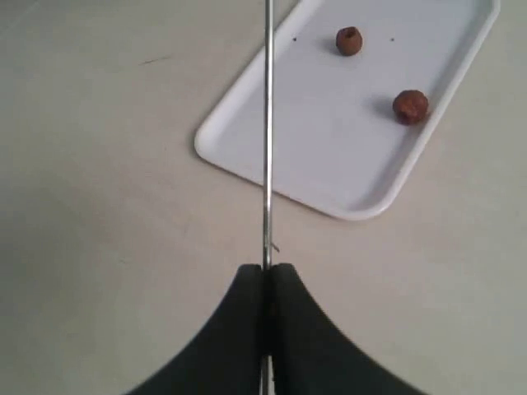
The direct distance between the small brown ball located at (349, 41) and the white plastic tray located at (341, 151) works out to 0.114 meters.
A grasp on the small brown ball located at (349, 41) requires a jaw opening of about 0.024 meters.
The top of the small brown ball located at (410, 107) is 0.024 meters above the tabletop.
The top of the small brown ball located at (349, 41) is 0.022 meters above the tabletop.
